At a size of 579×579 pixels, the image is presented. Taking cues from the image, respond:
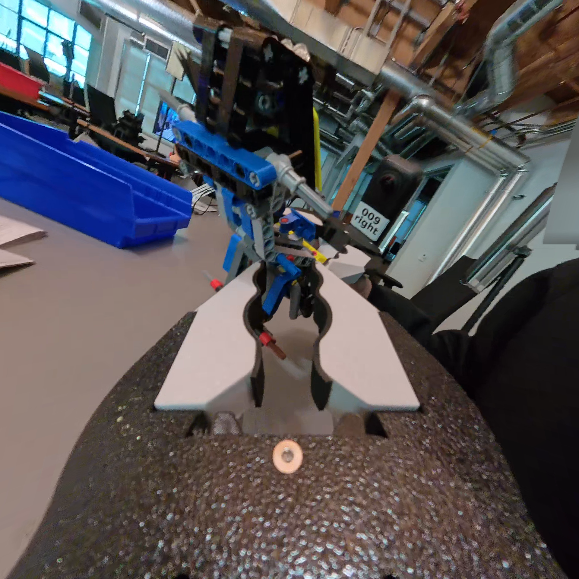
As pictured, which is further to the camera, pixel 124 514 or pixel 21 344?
pixel 21 344

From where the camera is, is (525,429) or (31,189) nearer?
(525,429)

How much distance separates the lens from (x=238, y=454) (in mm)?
50

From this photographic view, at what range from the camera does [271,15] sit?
9.156ft

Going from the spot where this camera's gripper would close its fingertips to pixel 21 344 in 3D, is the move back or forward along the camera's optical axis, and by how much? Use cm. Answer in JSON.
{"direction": "forward", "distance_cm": 3.0}

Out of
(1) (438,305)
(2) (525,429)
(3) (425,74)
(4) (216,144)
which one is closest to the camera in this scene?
(4) (216,144)

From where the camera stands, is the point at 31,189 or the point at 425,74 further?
the point at 425,74

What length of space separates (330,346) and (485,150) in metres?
4.16

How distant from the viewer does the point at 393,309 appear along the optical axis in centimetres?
33.2

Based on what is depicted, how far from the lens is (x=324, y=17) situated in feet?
8.99

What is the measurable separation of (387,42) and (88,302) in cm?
410.8

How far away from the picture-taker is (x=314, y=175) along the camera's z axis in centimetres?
11.6

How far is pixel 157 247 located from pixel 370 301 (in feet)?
1.27

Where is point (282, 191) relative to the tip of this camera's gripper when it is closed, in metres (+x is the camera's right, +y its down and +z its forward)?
(-0.003, -0.028, -0.048)

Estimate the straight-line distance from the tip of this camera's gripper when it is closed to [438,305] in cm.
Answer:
115.9

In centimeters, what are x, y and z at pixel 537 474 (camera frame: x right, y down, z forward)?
(18.2, 13.5, 17.8)

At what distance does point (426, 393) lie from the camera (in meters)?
0.07

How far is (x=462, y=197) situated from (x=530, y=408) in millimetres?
4189

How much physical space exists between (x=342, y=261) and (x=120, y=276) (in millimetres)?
291

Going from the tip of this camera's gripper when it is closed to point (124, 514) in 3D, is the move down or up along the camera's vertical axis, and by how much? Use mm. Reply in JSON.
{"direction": "down", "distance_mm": 54}

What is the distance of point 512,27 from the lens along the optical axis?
1.79 m

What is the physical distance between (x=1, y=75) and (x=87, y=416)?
7.395 ft

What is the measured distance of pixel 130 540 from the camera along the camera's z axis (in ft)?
0.13

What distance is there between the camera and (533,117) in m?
2.90

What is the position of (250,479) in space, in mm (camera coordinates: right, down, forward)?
(-7, 36, 47)

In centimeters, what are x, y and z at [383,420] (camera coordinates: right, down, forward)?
(2.3, 3.3, 6.0)

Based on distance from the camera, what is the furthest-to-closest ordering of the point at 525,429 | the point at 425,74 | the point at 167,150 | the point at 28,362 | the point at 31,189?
1. the point at 167,150
2. the point at 425,74
3. the point at 31,189
4. the point at 525,429
5. the point at 28,362
